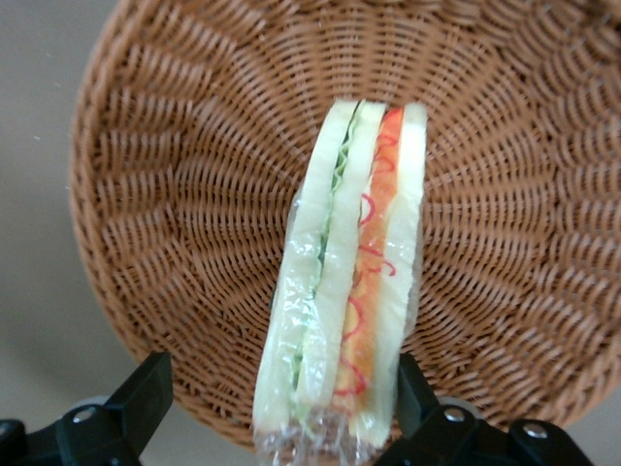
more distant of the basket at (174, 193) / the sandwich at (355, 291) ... basket
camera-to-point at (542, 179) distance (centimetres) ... 20
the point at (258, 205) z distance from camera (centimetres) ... 22
